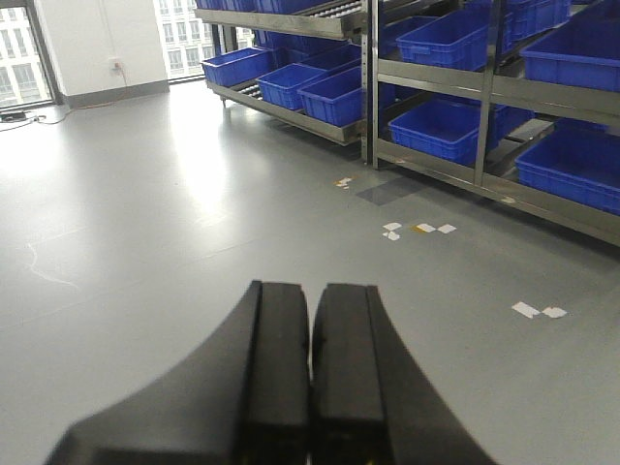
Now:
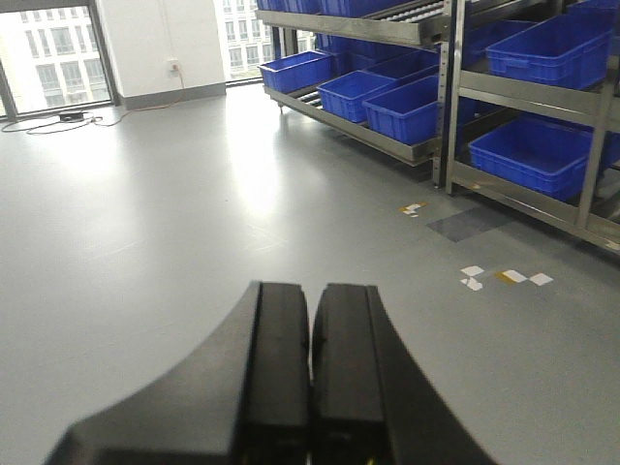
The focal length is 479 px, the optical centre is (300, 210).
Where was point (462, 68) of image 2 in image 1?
[379, 57]
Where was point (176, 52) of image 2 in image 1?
[118, 52]
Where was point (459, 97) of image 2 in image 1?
[378, 82]
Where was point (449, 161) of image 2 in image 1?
[373, 139]
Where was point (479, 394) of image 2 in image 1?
[394, 313]
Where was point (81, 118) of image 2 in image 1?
[24, 118]
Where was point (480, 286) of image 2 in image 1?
[397, 237]
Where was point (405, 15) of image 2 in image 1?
[330, 12]
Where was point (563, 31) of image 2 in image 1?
[460, 23]
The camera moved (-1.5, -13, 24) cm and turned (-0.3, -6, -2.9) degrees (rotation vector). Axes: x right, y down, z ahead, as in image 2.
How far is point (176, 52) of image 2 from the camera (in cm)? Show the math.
Match in image 1: (118, 52)
Lens distortion: small
With the camera's turn undone = (118, 52) rotated by (0.3, 6, 2.9) degrees = (181, 47)
Parallax in x = 181 - 176 = 5 px, too small to triangulate
Depth ≈ 383.5 cm
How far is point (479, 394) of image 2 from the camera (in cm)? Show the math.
Match in image 1: (394, 313)
Lens distortion: small
With the camera's turn undone = (394, 313) rotated by (0.3, 6, 2.9) degrees = (442, 319)
Parallax in y = 319 - 394 = -75 px
Pixels from centre = 319 - 210 = 109 px
Depth = (focal length × move down - pixels from centre × move ahead) / parallax = (479 × (-13) - 109 × 24) / (-75) = (-6227 - 2616) / (-75) = -8843 / (-75) = 117.9 cm
